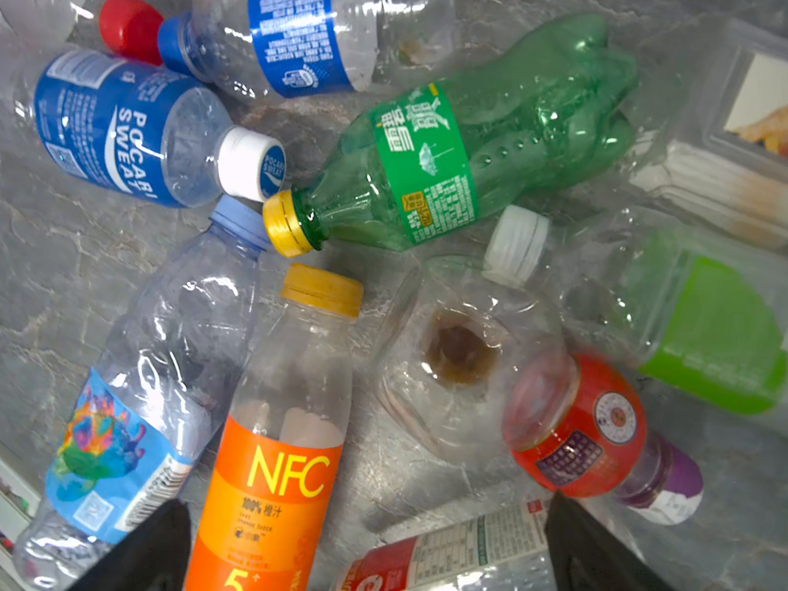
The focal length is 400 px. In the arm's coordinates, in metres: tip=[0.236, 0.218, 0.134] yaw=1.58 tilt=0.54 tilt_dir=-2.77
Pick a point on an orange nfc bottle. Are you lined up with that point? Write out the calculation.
Orange nfc bottle: pixel (285, 430)
Spot straight below the gripper: (410, 403)
Offset right in the picture ~ -0.049 m
Offset up in the picture ~ -0.002 m
Picture right, in the arm's axes = (cos(yaw), sin(yaw)) = (cos(1.58), sin(1.58)) = (-0.009, 1.000)
Picture up, in the arm's axes = (-sin(yaw), cos(yaw)) = (-1.000, -0.009)
Move = offset right * picture right + offset up * picture up = -0.049 * (-0.009, 1.000) + (-0.002) * (-1.000, -0.009) = (0.002, -0.049) m
Goal = tip + move = (0.236, 0.218) + (0.002, -0.049) = (0.238, 0.169) m
Length of the move = sqrt(0.002**2 + (-0.049)**2) = 0.049 m
Lined up (within 0.02 m)? 0.049 >= 0.02, so no
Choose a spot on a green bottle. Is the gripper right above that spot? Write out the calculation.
Green bottle: pixel (512, 128)
Spot straight below the gripper: (410, 403)
Offset right in the picture ~ 0.045 m
Offset up in the picture ~ 0.114 m
Picture right, in the arm's axes = (cos(yaw), sin(yaw)) = (cos(1.58), sin(1.58)) = (-0.009, 1.000)
Picture up, in the arm's axes = (-sin(yaw), cos(yaw)) = (-1.000, -0.009)
Move = offset right * picture right + offset up * picture up = 0.045 * (-0.009, 1.000) + 0.114 * (-1.000, -0.009) = (-0.114, 0.044) m
Goal = tip + move = (0.236, 0.218) + (-0.114, 0.044) = (0.122, 0.262) m
Length of the move = sqrt((-0.114)**2 + 0.044**2) = 0.122 m
Lined up (within 0.02 m)? 0.122 >= 0.02, so no
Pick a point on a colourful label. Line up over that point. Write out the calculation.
Colourful label: pixel (120, 469)
Spot straight below the gripper: (410, 403)
Offset right in the picture ~ -0.127 m
Offset up in the picture ~ -0.021 m
Picture right, in the arm's axes = (cos(yaw), sin(yaw)) = (cos(1.58), sin(1.58)) = (-0.009, 1.000)
Picture up, in the arm's axes = (-sin(yaw), cos(yaw)) = (-1.000, -0.009)
Move = offset right * picture right + offset up * picture up = -0.127 * (-0.009, 1.000) + (-0.021) * (-1.000, -0.009) = (0.022, -0.127) m
Goal = tip + move = (0.236, 0.218) + (0.022, -0.127) = (0.258, 0.091) m
Length of the move = sqrt(0.022**2 + (-0.127)**2) = 0.129 m
Lined up before moving (within 0.02 m)? 0.129 >= 0.02, so no
